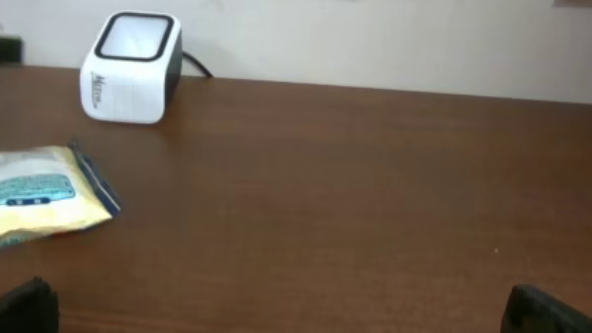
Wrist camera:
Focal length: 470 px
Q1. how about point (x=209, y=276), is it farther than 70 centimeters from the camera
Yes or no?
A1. No

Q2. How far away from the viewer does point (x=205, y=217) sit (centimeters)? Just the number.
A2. 38

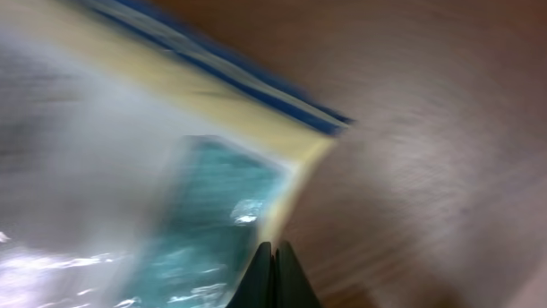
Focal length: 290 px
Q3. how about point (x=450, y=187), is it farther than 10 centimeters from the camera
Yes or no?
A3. Yes

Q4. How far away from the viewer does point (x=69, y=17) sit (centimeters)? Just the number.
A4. 9

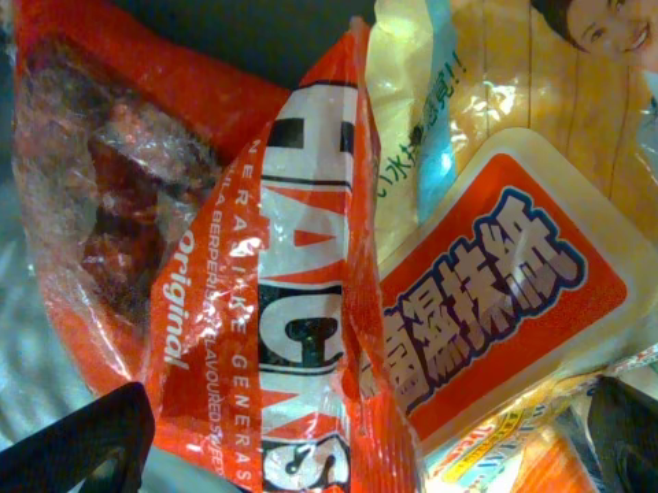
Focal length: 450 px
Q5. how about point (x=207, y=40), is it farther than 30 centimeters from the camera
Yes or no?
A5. No

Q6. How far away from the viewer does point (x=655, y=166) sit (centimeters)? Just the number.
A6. 7

